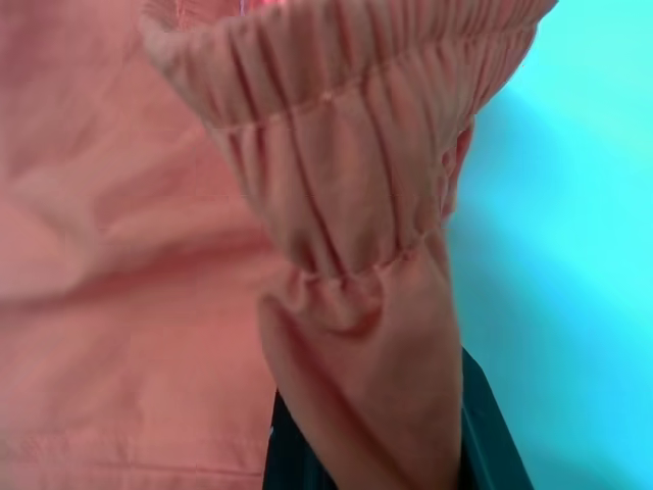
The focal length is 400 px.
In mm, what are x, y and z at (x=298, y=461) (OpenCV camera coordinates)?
(-3, 31, 57)

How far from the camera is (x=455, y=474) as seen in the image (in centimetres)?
6.1

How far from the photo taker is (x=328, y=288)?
63 mm

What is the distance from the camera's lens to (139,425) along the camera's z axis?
0.320 feet

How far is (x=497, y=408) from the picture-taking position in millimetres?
63

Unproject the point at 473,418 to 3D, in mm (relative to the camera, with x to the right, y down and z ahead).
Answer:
(24, 27, 62)

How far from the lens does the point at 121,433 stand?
0.321ft

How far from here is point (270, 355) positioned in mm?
63

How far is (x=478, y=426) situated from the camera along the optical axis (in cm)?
6.1

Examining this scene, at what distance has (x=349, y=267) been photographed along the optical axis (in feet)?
0.21

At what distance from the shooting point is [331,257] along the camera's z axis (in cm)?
6.4
